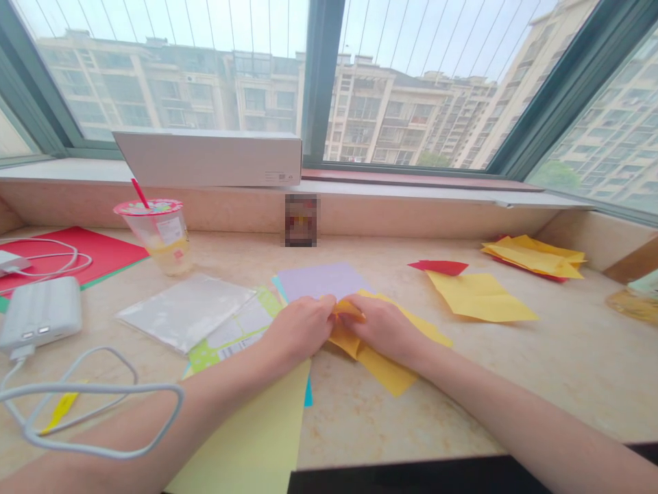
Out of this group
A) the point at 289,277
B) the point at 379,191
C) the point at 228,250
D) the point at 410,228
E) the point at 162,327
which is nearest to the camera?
the point at 162,327

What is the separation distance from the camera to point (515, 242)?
67.1cm

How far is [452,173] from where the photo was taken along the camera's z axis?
0.80 metres

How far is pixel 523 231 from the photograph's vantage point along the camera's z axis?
29.08 inches

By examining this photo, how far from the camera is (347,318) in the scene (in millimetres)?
342

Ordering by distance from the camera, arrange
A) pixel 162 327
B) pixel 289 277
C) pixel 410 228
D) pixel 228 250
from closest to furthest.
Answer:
pixel 162 327 → pixel 289 277 → pixel 228 250 → pixel 410 228

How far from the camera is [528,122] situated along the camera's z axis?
0.76 m

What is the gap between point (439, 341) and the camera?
1.172ft

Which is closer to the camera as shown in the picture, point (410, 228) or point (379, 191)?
point (379, 191)

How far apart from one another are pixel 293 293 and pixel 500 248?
0.60 m

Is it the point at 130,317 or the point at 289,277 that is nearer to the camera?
the point at 130,317

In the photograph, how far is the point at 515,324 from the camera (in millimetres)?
407

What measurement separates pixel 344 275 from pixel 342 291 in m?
0.06

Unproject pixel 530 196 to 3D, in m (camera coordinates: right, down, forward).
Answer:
(0.587, -0.199, 0.684)

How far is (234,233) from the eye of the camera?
1.938 ft

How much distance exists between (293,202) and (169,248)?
0.31m

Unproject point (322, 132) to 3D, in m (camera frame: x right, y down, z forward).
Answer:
(-0.020, -0.468, 0.657)

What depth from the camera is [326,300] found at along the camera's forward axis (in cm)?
30.0

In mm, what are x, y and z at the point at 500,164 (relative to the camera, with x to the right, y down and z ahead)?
(651, -420, 880)

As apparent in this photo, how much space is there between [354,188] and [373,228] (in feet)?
0.53

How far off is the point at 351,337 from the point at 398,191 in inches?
19.48

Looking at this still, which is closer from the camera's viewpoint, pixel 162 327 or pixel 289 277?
pixel 162 327

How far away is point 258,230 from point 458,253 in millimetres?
564
